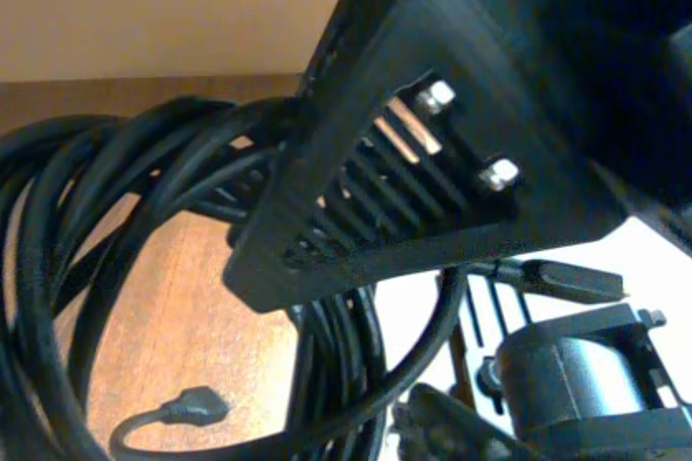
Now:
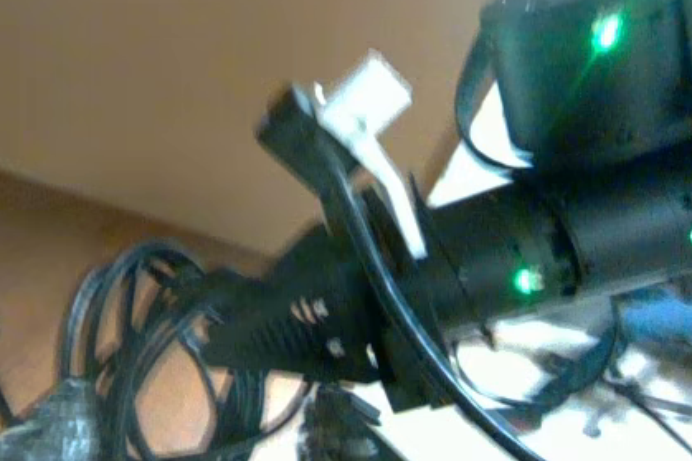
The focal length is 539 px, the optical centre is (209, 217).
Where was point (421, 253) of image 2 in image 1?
moved
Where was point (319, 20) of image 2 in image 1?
out of view
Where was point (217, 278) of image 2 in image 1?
moved
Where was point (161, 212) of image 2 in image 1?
[202, 70]
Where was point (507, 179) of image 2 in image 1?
moved
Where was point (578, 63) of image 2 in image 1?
moved
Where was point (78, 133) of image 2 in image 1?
[81, 12]
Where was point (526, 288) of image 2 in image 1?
moved
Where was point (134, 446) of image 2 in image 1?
moved
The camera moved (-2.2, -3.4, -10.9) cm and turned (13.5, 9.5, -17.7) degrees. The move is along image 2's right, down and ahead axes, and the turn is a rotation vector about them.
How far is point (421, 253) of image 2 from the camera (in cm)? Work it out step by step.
In image 1: it moved, so can't triangulate
Depth ≈ 20.9 cm
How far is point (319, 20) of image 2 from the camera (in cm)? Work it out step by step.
In image 1: out of view, so can't triangulate
Depth ≈ 73.4 cm
